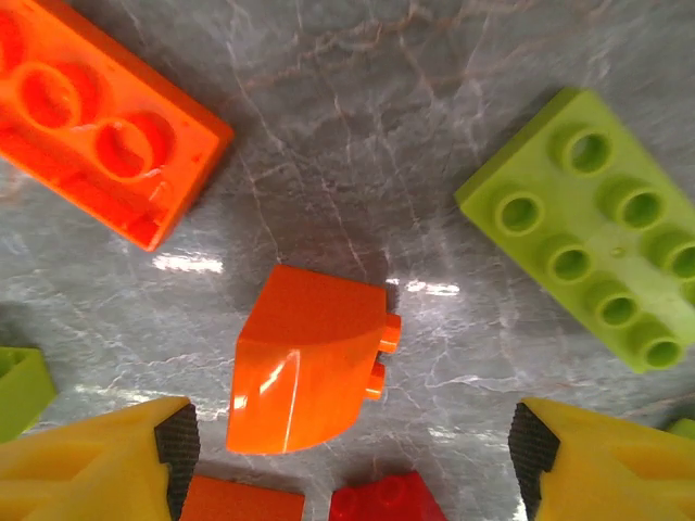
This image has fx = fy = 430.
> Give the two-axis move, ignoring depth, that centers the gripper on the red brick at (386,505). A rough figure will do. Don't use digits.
Right by one centimetre and down by five centimetres
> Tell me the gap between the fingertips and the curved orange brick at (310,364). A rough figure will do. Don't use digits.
Two centimetres
